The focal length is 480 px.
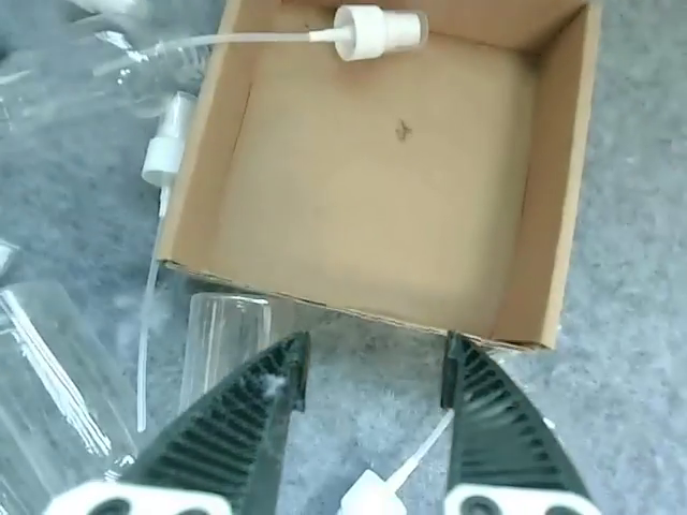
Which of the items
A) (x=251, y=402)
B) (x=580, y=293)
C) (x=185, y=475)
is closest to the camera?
(x=185, y=475)

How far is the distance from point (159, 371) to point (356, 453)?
9.3 centimetres

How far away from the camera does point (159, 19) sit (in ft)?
0.79

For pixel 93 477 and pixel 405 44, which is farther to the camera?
pixel 405 44

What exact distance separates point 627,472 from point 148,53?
0.969 feet

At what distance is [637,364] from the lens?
223mm

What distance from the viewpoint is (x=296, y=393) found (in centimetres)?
11.8

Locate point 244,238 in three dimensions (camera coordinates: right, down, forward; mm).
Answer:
(-51, -9, 221)

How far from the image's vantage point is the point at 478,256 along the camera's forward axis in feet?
0.74

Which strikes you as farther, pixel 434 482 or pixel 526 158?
pixel 526 158

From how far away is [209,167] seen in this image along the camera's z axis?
199 millimetres

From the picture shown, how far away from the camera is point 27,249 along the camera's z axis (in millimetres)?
217

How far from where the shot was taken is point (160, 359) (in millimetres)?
212

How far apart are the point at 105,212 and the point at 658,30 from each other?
29.1cm

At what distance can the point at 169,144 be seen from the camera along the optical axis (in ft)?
0.70

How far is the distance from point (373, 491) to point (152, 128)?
0.19 metres

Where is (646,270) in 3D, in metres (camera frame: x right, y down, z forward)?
(0.140, 0.006, 0.233)

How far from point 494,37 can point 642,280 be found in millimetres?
139

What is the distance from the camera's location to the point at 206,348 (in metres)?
0.21

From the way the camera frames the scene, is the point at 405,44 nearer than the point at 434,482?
No

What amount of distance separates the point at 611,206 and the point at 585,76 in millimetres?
68

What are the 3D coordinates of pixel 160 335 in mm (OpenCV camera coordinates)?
(-86, 34, 214)

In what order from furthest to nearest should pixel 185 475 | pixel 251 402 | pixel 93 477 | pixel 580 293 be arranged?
pixel 580 293
pixel 93 477
pixel 251 402
pixel 185 475
